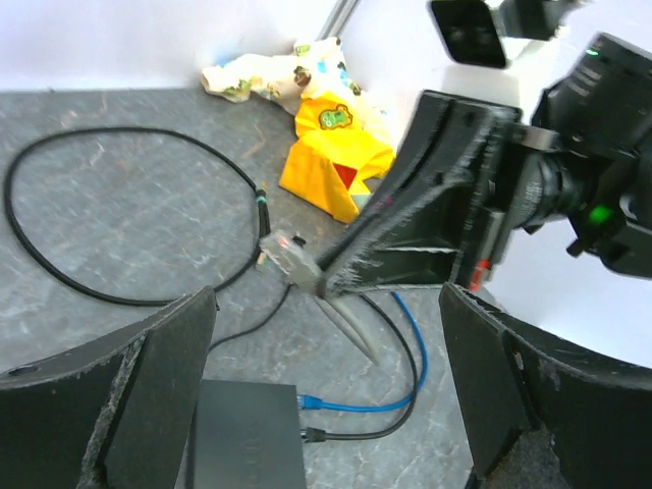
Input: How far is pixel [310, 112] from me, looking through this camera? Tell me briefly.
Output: It's 726 mm away.
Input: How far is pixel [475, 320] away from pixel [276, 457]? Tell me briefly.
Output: It comes to 304 mm.
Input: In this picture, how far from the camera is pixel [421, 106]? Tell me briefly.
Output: The camera is 219 mm from pixel [421, 106].
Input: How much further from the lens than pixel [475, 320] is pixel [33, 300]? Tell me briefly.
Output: Around 234 mm, I think.
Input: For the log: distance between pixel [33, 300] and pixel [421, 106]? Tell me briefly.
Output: 359 mm or so.
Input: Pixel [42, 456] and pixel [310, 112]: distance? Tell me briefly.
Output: Approximately 719 mm.
